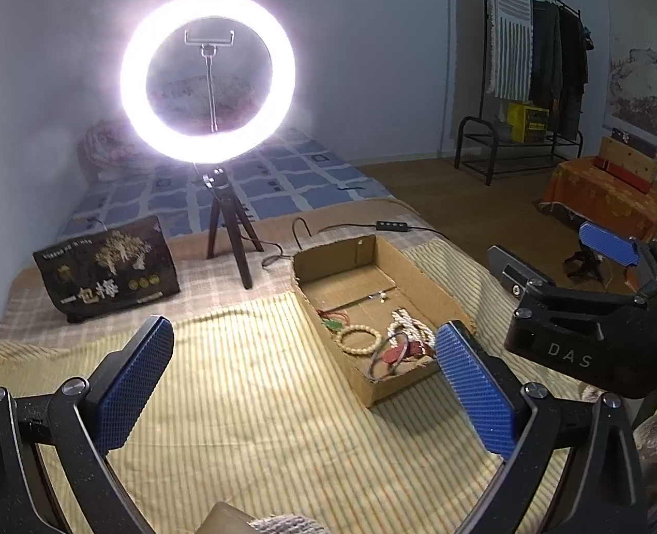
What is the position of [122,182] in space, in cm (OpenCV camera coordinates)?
(-75.6, -29.4, 97.2)

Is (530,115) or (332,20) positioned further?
(530,115)

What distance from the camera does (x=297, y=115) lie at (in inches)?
65.43

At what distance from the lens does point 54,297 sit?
0.383 m

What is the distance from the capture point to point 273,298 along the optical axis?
51.0 cm

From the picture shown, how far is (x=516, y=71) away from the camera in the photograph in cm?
153.9

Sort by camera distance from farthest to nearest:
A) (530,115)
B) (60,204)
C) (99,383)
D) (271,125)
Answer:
(530,115), (60,204), (271,125), (99,383)

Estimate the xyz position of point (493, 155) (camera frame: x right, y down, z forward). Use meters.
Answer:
(1.017, -0.640, 1.671)

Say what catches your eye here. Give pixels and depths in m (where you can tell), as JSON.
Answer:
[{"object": "ring light", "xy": [208, 76]}, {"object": "dark thin bangle", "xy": [385, 359]}, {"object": "dark printed bag", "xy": [106, 272], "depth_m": 0.428}]

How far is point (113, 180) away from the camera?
3.257 feet

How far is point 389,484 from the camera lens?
10.96 inches

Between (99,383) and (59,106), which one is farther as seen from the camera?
(59,106)

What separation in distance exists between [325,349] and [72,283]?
41.6 centimetres

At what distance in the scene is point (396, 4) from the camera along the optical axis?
4.692 ft

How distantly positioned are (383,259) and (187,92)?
95.5 cm

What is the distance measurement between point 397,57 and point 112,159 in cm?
170.7

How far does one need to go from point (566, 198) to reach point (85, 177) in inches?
89.39

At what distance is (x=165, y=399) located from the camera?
1.138 ft
